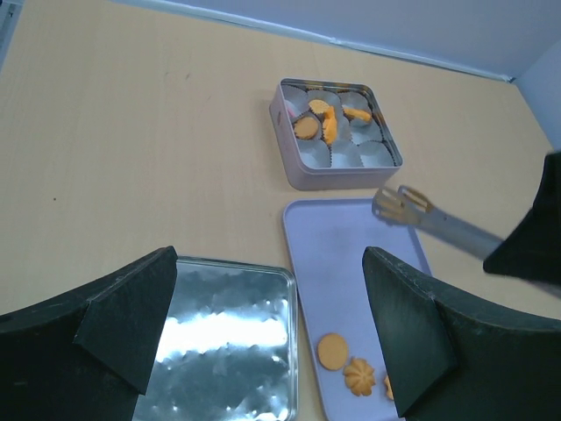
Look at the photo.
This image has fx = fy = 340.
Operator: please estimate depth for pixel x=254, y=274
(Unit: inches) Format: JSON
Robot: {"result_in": 17.3}
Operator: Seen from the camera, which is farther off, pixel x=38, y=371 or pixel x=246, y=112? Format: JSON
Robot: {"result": "pixel x=246, y=112"}
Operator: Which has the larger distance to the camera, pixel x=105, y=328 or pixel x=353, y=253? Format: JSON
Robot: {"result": "pixel x=353, y=253"}
